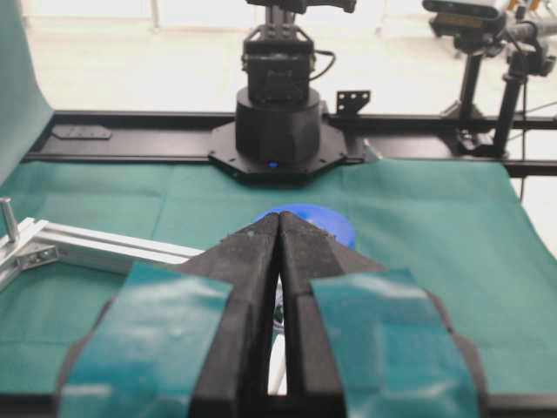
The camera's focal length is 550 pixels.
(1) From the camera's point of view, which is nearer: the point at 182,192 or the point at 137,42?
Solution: The point at 182,192
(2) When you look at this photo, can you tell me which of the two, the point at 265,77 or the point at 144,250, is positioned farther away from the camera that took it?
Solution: The point at 265,77
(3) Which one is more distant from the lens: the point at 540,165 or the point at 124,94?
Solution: The point at 124,94
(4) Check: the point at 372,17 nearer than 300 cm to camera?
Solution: No
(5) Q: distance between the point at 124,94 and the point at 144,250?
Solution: About 237.5 cm
